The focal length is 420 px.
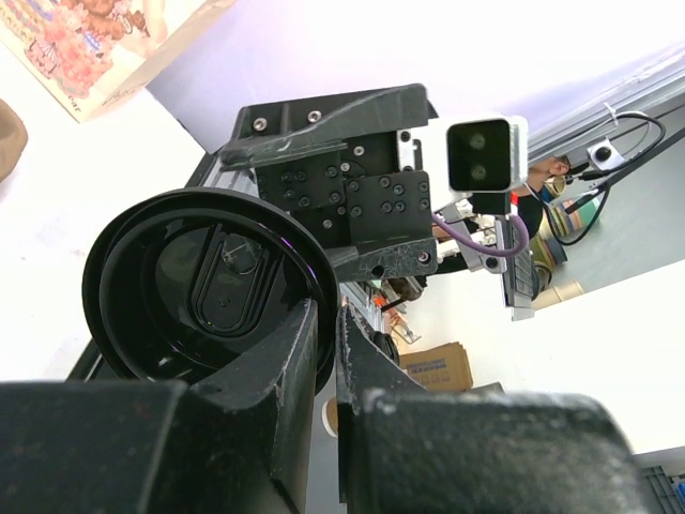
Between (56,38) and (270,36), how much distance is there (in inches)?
11.97

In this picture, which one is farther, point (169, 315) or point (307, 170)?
point (307, 170)

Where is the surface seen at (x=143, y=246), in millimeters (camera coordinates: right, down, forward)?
(-70, -5, 148)

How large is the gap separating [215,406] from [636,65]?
0.851 meters

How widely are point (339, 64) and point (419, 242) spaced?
54.1cm

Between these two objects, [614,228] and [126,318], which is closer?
[126,318]

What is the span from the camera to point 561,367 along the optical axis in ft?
8.624

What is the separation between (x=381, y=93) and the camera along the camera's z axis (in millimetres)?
219

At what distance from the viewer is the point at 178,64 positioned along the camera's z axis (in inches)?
27.37

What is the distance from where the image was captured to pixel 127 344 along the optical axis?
0.502 ft

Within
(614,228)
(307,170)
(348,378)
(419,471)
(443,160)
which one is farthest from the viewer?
(614,228)

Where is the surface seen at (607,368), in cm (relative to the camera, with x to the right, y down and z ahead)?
(160.0, 64.0, 249.3)

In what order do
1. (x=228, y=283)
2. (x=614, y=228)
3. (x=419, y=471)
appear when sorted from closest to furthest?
(x=419, y=471)
(x=228, y=283)
(x=614, y=228)

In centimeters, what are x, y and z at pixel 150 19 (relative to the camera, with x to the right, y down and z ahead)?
(-20.1, -25.7, 44.1)

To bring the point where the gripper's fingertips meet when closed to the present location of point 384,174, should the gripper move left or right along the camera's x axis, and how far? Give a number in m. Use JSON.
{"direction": "right", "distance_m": 0.030}

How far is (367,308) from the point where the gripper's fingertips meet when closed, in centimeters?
91.9

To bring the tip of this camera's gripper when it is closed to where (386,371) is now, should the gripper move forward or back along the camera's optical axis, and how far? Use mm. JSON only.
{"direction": "back", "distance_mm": 64}

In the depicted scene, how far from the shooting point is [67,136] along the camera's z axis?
0.497 m

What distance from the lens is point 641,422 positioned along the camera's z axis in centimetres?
221.7

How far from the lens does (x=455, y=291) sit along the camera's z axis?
3473 mm

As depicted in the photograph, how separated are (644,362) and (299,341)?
2980 mm

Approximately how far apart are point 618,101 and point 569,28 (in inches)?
5.89

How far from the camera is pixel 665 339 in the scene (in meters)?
2.455

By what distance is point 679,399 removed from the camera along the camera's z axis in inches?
87.11

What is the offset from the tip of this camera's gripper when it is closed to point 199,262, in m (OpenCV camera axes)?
(-0.047, -0.017, 0.006)

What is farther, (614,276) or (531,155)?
(614,276)

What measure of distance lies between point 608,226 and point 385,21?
3.381 meters
